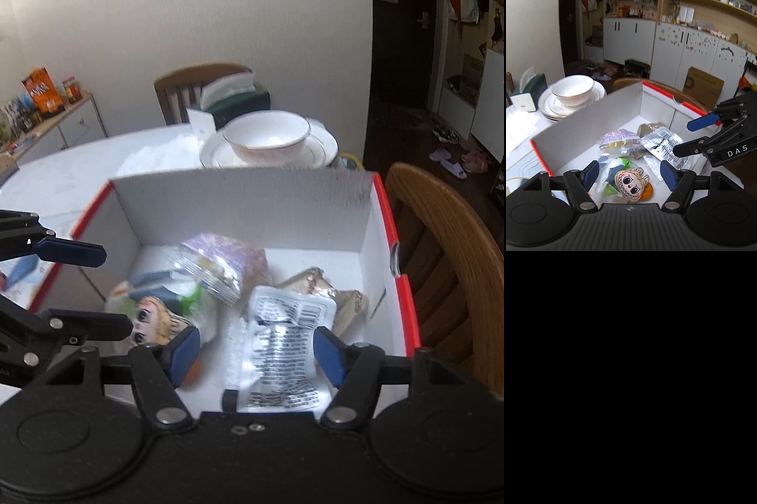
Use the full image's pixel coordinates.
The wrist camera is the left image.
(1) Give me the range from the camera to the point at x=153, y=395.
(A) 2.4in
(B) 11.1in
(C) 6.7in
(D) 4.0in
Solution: A
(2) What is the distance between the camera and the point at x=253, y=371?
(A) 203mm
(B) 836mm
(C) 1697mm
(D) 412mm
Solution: A
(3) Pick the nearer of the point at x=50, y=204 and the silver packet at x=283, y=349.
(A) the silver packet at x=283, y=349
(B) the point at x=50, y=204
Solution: A
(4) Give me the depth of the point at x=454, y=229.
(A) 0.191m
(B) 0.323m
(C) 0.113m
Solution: B
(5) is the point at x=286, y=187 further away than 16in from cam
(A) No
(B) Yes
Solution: A
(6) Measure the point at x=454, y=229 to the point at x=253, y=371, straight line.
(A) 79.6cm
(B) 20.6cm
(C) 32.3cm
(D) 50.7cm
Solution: C
